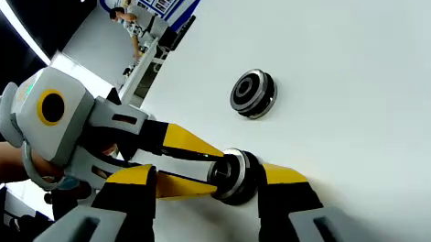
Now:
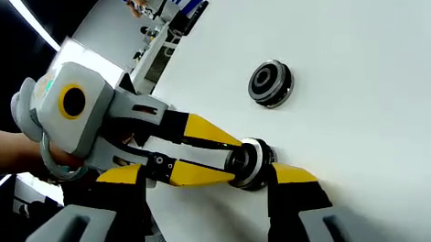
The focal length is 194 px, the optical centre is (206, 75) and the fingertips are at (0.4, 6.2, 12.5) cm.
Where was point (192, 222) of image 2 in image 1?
[177, 237]
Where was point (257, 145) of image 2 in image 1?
[240, 155]
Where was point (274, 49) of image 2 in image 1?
[256, 60]
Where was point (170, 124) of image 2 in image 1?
[149, 134]
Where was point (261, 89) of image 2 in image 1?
[242, 99]
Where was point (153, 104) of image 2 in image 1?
[133, 114]
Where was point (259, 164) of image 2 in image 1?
[242, 175]
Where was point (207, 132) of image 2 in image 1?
[187, 142]
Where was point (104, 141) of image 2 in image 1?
[84, 150]
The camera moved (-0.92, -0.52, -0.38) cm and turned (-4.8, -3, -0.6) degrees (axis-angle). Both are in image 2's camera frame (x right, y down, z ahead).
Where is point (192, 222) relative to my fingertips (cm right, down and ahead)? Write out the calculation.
Match in image 1: (177, 237)
Lens distortion: too large to triangulate
Depth ≈ 15.9 cm
Right of the camera ≈ -1.5 cm
Down from the camera ≈ 15.2 cm
Offset = (right, down, depth) - fingertips = (-1.5, 15.2, 15.9) - (0.4, 6.2, 12.5) = (-1.9, 9.0, 3.4) cm
If I closed now, would that point be between the fingertips? no
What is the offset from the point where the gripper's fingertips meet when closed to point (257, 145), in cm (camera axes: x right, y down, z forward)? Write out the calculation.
Match in image 1: (240, 155)
Lens distortion: too large to triangulate
Depth ≈ 13.3 cm
Right of the camera ≈ 3.7 cm
Down from the camera ≈ 5.1 cm
Offset = (right, down, depth) - fingertips = (3.7, 5.1, 13.3) - (0.4, 6.2, 12.5) = (3.3, -1.1, 0.8) cm
If I closed now, would that point be between the fingertips? maybe
